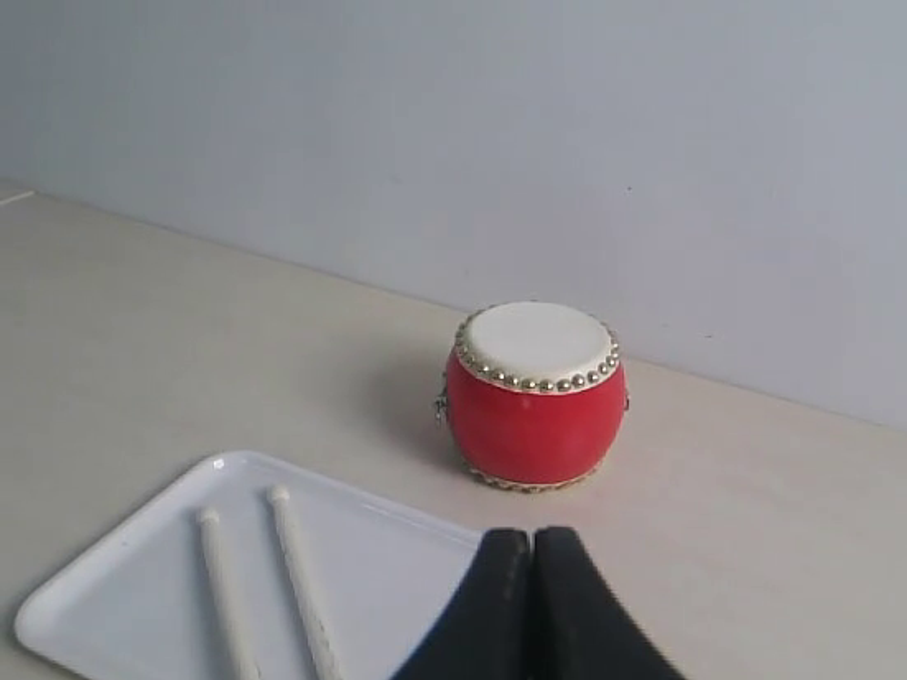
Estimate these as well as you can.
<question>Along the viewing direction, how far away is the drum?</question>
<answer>Depth: 53.5 centimeters.</answer>
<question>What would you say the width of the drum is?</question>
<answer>About 13.3 centimeters across.</answer>
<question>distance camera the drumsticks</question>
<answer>Close to 48.9 centimeters.</answer>
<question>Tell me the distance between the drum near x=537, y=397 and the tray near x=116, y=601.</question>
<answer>28.2 centimeters or so.</answer>
